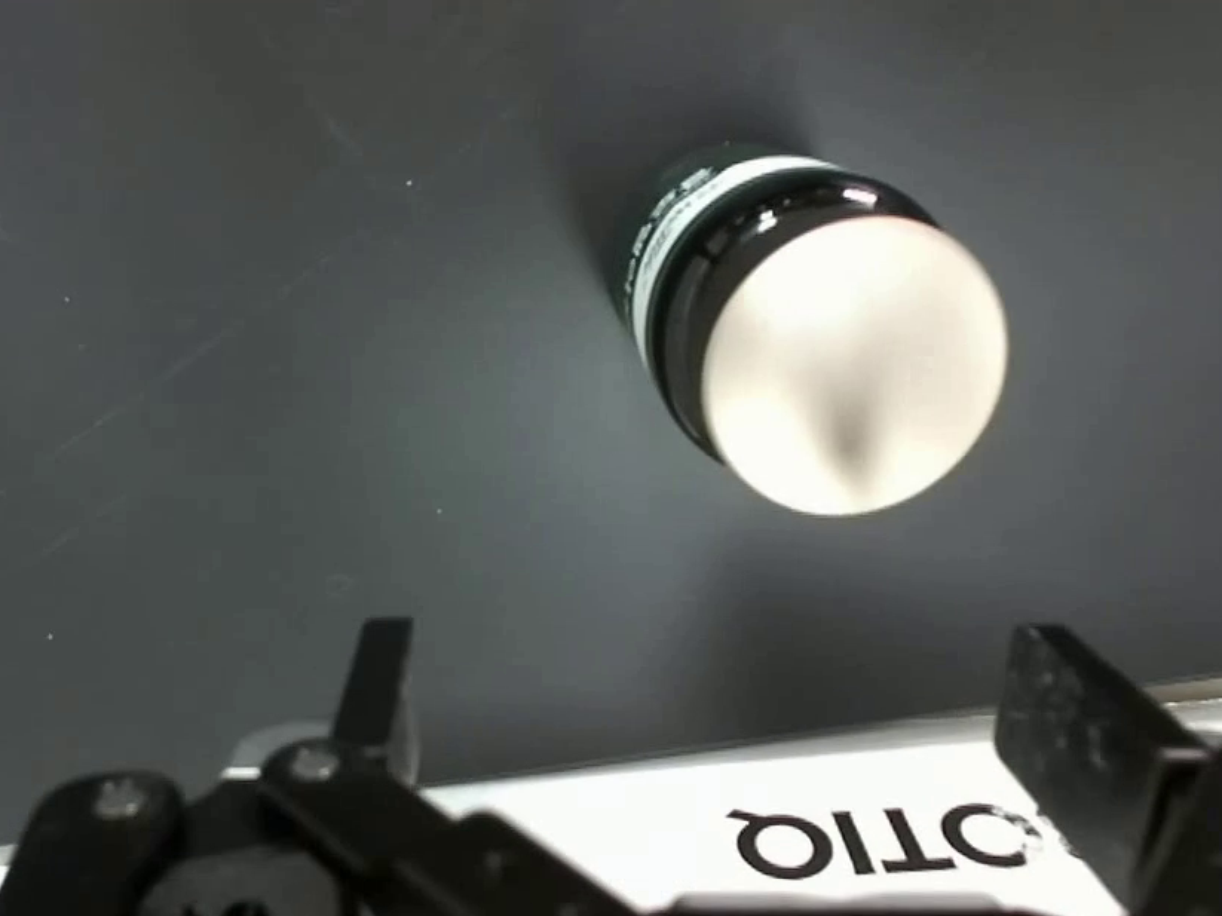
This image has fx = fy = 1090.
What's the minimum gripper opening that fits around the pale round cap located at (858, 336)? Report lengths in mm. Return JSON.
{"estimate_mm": 53}

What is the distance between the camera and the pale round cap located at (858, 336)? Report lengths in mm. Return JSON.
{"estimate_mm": 189}

